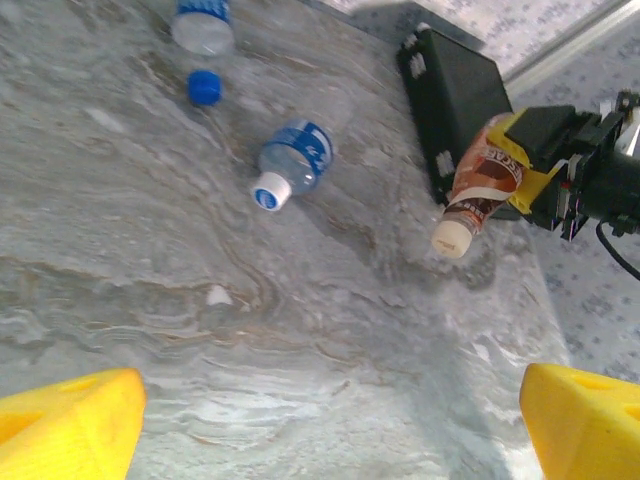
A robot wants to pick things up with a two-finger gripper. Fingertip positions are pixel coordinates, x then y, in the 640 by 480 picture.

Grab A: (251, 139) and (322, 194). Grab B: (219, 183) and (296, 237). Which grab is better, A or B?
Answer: A

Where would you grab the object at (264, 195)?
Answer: [[254, 138], [317, 198]]

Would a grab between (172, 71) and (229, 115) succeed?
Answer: Yes

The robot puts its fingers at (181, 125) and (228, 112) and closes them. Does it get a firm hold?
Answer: No

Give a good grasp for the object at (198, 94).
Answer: [[172, 90], [223, 106]]

